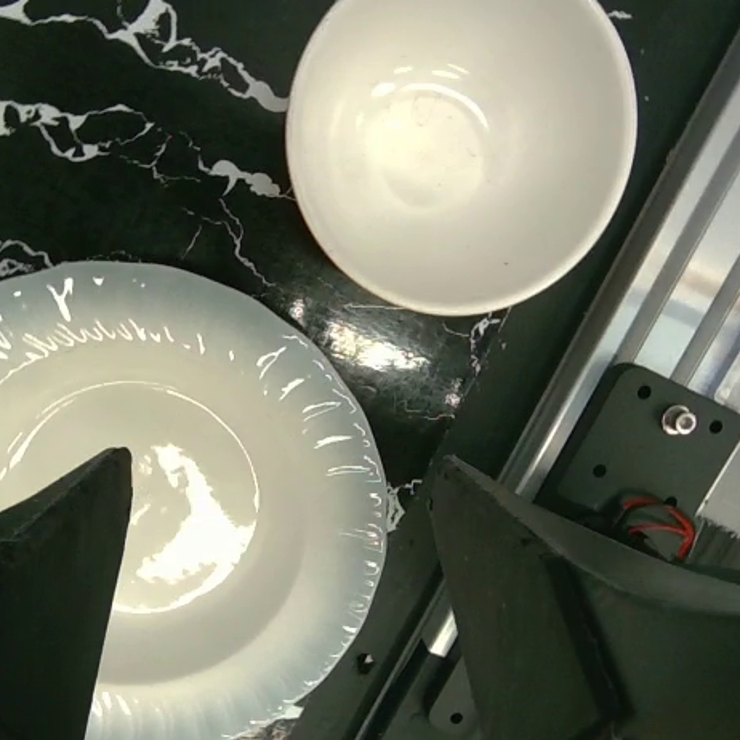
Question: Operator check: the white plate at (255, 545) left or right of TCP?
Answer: left

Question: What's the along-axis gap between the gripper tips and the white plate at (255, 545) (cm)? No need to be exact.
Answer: 5 centimeters

